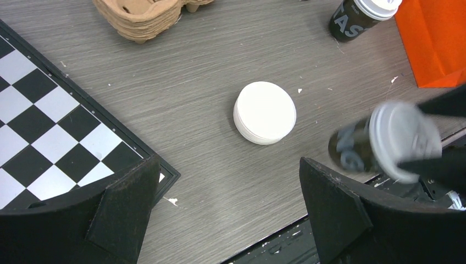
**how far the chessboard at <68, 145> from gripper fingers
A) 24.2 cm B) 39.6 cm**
A) 24.2 cm

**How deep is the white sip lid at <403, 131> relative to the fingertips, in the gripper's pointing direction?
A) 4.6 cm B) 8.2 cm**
B) 8.2 cm

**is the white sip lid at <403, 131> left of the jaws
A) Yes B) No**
B) No

